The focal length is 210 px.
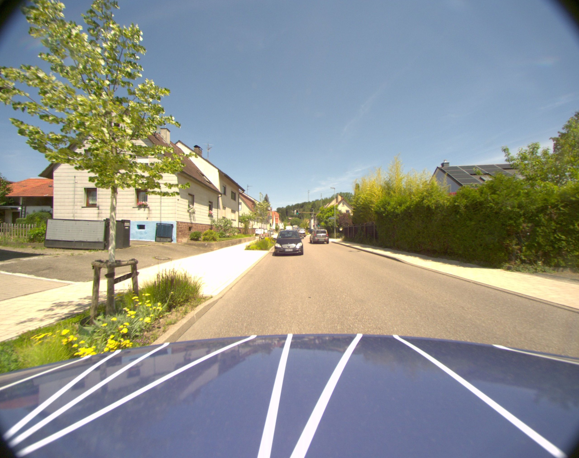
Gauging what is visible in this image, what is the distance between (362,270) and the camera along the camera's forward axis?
8.22 m

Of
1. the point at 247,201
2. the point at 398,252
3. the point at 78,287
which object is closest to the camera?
the point at 78,287

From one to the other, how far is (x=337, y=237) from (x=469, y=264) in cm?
2502

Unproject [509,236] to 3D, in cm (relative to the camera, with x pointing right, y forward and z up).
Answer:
(680, 631, -22)

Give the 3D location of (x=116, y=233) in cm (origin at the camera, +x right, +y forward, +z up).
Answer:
(-830, 987, -22)

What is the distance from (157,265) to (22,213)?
26.8 metres

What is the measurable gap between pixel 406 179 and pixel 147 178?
17.0 meters

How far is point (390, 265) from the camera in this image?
30.1ft

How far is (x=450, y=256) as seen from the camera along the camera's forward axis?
8.85m

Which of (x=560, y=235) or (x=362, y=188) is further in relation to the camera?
(x=362, y=188)

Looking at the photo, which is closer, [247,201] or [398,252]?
[398,252]

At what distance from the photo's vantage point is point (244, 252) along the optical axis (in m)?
15.3

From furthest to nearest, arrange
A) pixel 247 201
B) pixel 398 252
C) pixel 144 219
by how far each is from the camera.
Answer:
1. pixel 247 201
2. pixel 144 219
3. pixel 398 252

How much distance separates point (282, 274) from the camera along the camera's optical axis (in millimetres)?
7872

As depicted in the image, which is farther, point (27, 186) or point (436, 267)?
point (27, 186)

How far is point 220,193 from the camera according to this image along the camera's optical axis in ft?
72.8

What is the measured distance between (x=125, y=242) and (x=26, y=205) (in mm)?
19657

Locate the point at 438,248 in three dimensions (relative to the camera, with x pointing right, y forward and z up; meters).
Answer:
(6.81, 9.36, -0.91)

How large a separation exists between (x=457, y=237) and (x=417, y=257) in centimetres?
274

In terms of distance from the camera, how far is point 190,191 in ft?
54.9

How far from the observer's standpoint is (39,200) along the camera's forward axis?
20023mm

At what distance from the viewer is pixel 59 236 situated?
30.7 feet

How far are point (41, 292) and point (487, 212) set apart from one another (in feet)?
43.0
